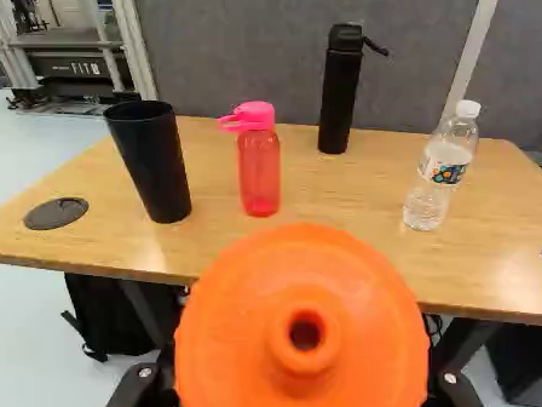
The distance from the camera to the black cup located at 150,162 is 42.3 centimetres.
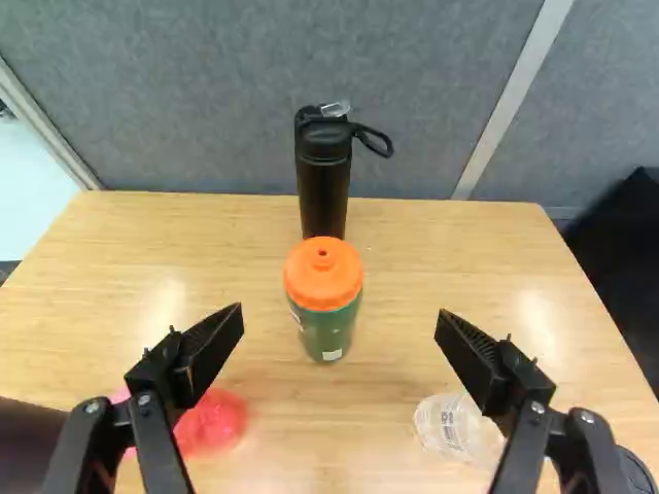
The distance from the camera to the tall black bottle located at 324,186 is 30.6 centimetres.
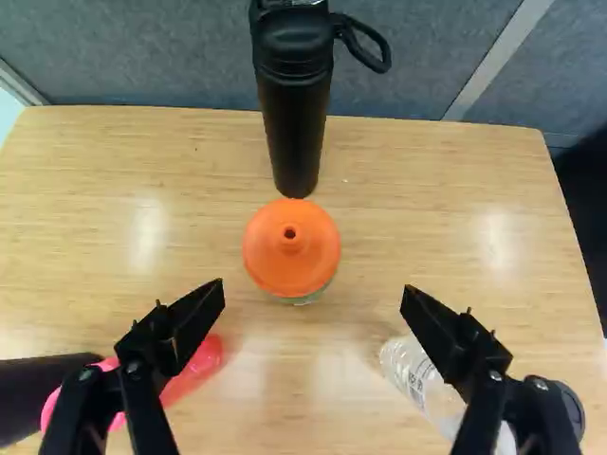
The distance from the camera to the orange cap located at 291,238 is 14.4 centimetres.
